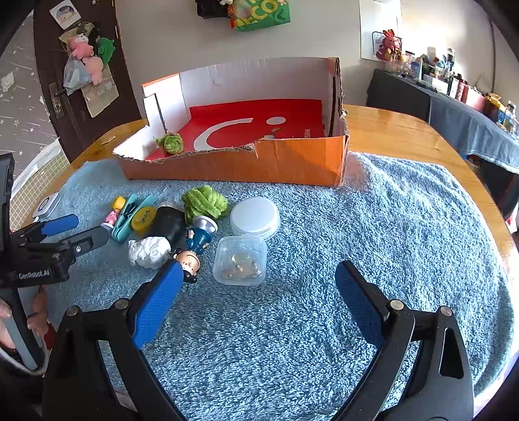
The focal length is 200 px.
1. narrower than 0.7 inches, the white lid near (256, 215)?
no
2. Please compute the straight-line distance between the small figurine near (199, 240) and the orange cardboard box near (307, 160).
Around 4.1 inches.
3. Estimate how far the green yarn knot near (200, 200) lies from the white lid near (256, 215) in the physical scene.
Looks like 1.7 inches.
